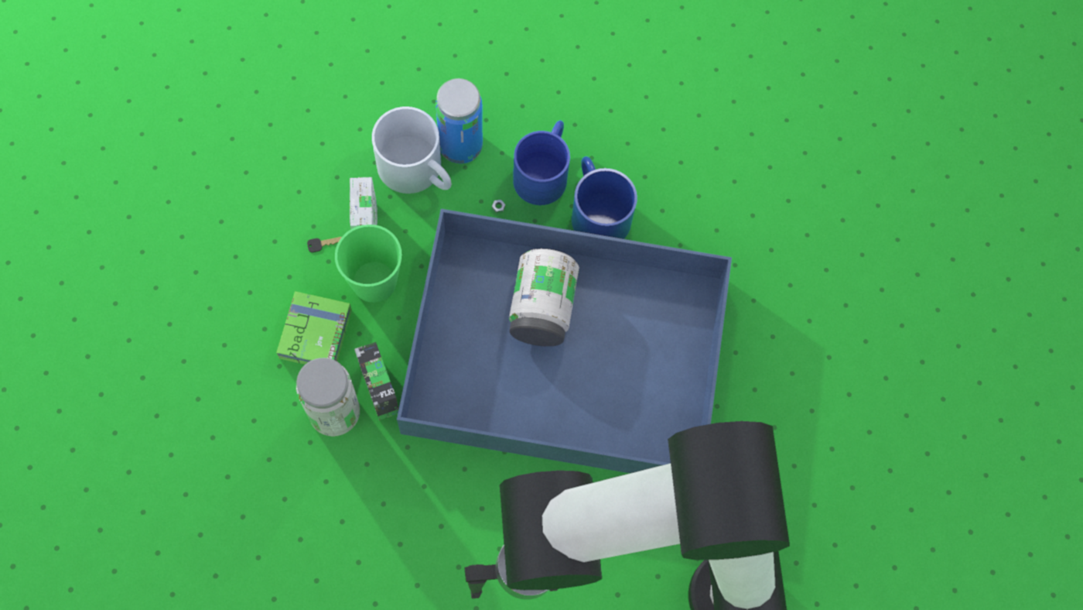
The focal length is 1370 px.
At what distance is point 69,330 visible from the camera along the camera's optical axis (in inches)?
73.29

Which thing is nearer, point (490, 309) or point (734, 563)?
point (734, 563)

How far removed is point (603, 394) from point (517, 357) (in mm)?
128

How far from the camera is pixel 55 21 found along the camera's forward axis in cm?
202.2

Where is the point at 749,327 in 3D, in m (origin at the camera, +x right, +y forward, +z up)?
(0.289, 1.898, -0.031)

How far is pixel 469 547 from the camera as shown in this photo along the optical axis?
1.781m

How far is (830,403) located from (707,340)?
0.187m

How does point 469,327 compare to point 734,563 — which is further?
point 469,327

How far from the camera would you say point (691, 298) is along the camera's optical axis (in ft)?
6.253

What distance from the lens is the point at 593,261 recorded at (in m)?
1.919

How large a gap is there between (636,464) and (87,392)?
2.425 ft

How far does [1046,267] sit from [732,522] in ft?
3.522

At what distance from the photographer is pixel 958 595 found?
1782 mm

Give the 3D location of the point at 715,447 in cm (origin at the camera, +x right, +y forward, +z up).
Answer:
(13.7, 108.3, -11.2)

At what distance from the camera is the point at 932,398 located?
187.2 cm

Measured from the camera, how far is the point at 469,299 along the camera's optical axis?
6.214ft

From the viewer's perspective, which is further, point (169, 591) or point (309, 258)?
point (309, 258)
